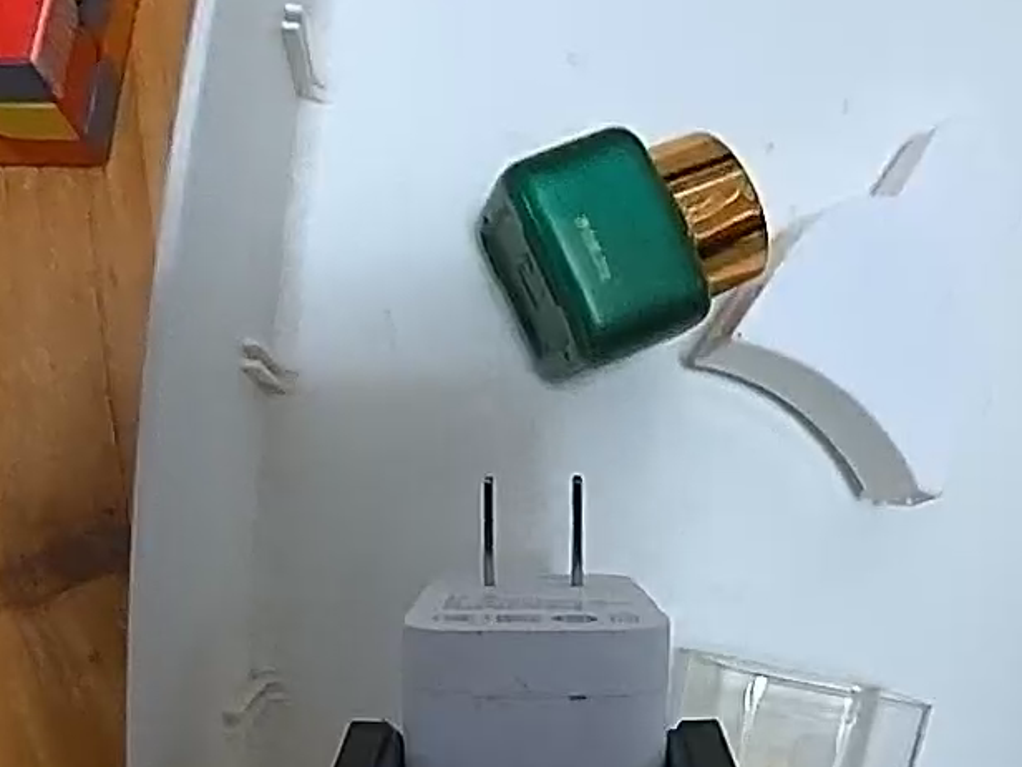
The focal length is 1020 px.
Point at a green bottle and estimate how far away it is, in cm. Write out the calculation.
Pixel: (611, 239)
Edge pixels: (582, 135), (668, 337)
Span in pixels = sqrt((668 - 582)^2 + (337 - 135)^2) = 220 px
Actual span: about 3.7 cm
Depth = focal length * actual span / span in pixels = 1020 * 3.7 / 220 = 17.2 cm
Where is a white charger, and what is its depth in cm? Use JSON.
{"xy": [538, 689], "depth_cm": 11.1}
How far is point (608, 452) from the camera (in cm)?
20.4
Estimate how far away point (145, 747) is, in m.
0.110
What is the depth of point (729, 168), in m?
0.177
